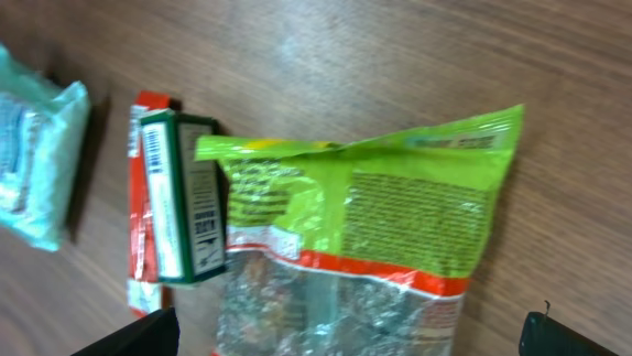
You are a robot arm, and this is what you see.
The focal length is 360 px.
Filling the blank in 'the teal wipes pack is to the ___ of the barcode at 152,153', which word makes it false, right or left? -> right
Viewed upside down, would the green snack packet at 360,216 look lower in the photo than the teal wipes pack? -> no
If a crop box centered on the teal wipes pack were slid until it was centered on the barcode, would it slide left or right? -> right
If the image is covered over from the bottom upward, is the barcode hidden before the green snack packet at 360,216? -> no
